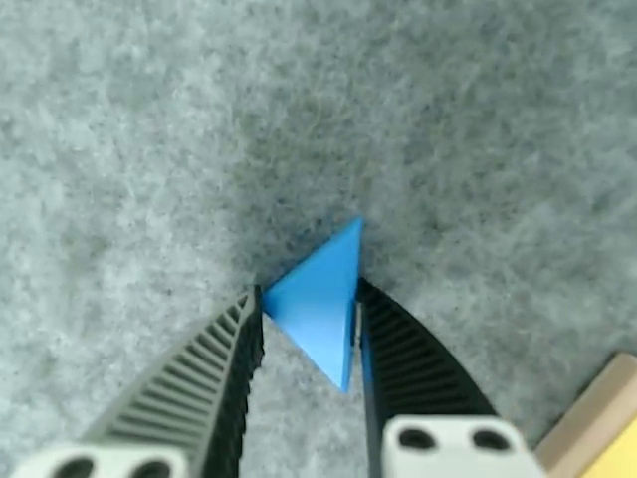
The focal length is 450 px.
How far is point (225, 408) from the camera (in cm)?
8.5
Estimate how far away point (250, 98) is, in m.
0.10
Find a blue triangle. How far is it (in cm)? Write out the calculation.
Location: (311, 303)
Opposite edges: (264, 297), (354, 304)
Size in pixels = sqrt((354 - 264)^2 + (304 - 297)^2) = 90 px
Actual size: about 2.3 cm
Distance from the camera = focal length * actual size / size in pixels = 450 * 2.3 / 90 = 11.5 cm
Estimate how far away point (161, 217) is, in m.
0.11
